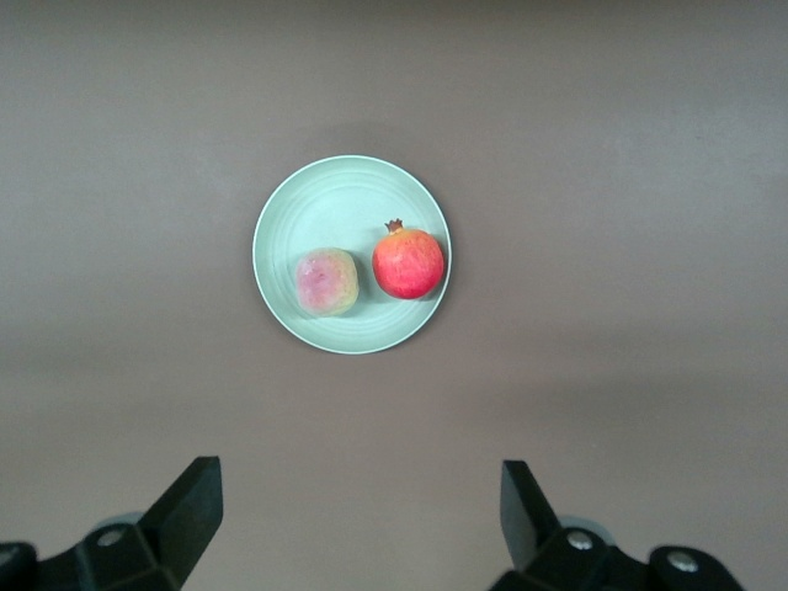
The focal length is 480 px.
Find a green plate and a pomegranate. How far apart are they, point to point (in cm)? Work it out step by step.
Green plate: pixel (351, 198), depth ≈ 55.2 cm
Pomegranate: pixel (408, 262), depth ≈ 49.2 cm
Offset across the image ≈ 10.1 cm
Depth offset = 55.2 - 49.2 = 6.0 cm
Total distance = sqrt(offset across the image^2 + depth offset^2) = sqrt(10.1^2 + 6.0^2) = 11.7 cm
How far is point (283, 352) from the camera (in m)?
0.584
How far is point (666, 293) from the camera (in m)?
0.561
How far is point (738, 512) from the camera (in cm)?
58.8
